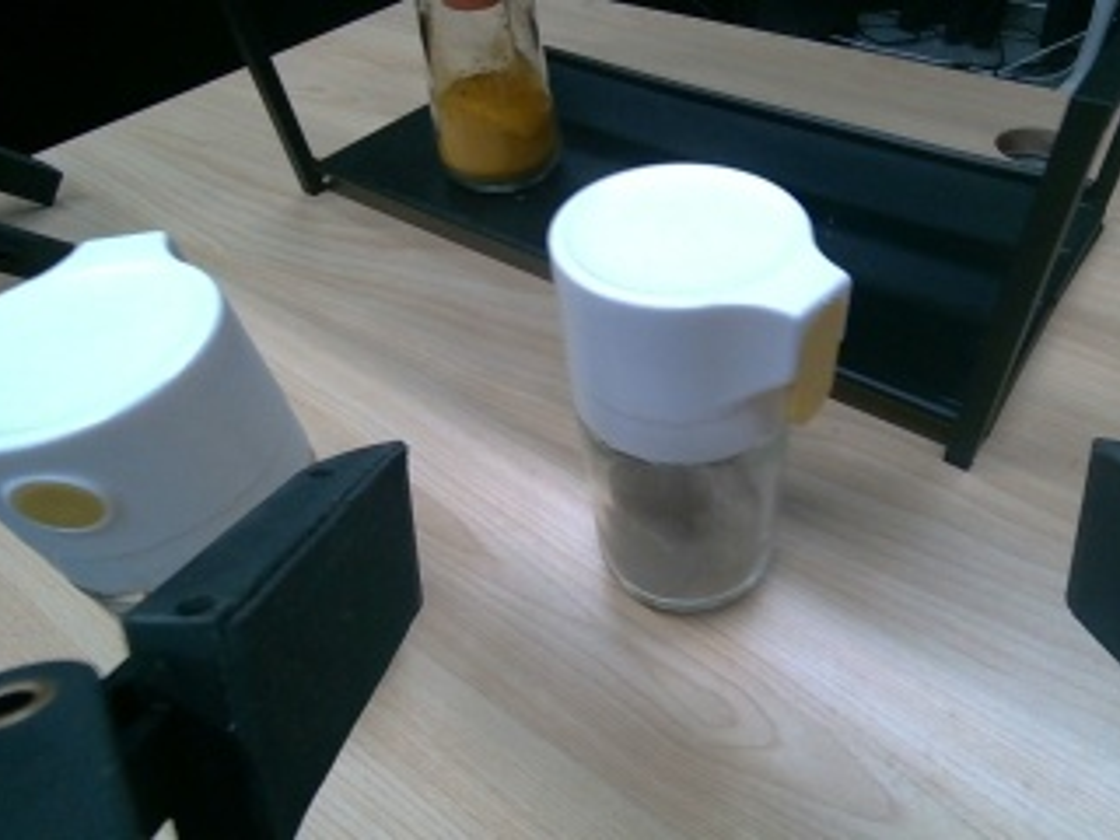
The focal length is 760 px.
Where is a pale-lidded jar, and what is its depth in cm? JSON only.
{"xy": [495, 124], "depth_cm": 38.0}
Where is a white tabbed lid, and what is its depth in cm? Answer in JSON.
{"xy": [43, 362], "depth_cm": 14.8}
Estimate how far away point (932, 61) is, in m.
2.01
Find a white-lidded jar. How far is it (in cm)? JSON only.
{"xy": [701, 288], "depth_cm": 15.6}
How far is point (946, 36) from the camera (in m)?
2.09
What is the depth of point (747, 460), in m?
0.19
